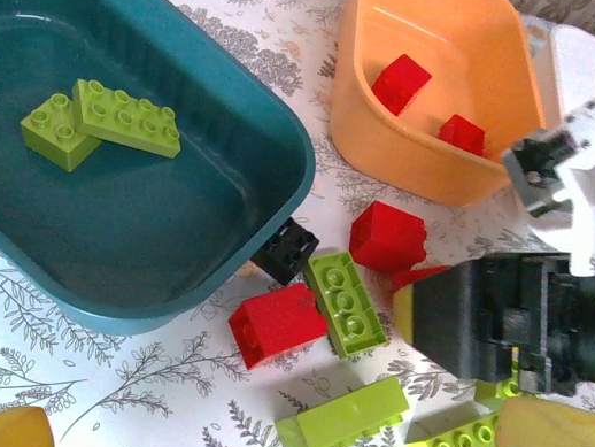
Query: Which side of the dark teal tub at pixel (x=129, y=238) would you tap to send it away from the middle of the picture, right or left?
Result: right
Query: Judging by the camera image, is 'the gripper is not to the left of the lime green brick at pixel (x=111, y=116)' true or false?
Result: true
Query: Which side edge of the image is the lime green brick at pixel (x=111, y=116) close to, left or right?
Result: left
